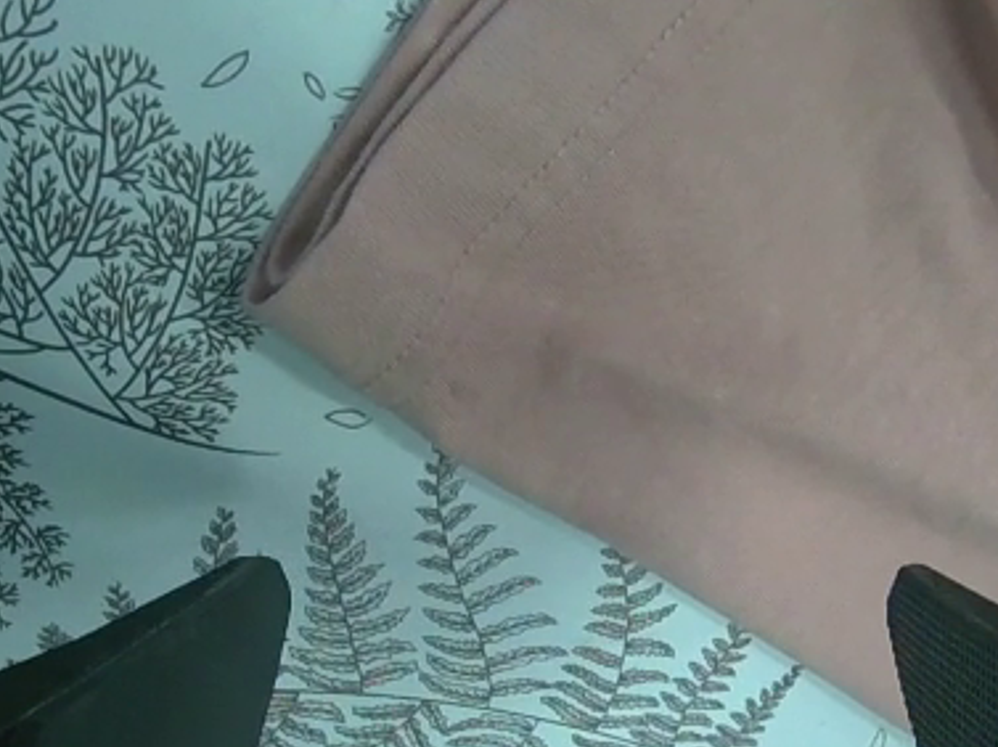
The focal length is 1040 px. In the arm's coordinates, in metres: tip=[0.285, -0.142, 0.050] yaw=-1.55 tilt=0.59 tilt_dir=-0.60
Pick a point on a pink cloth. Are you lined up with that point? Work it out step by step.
Pink cloth: pixel (835, 202)
Spot straight below the gripper: (504, 488)
Offset right in the picture ≈ 0.060 m
Offset up in the picture ≈ 0.046 m
Picture right, in the arm's axes = (cos(yaw), sin(yaw)) = (cos(-1.55), sin(-1.55)) = (0.021, -1.000)
Picture up, in the arm's axes = (-sin(yaw), cos(yaw)) = (1.000, 0.021)
Move = offset right × picture right + offset up × picture up = 0.060 × (0.021, -1.000) + 0.046 × (1.000, 0.021) = (0.047, -0.059) m
Goal = tip + move = (0.285, -0.142) + (0.047, -0.059) = (0.332, -0.201) m
Length of the move = √(0.047² + (-0.059)²) = 0.075 m
Lined up (within 0.02 m)? 0.075 ≥ 0.02, so no
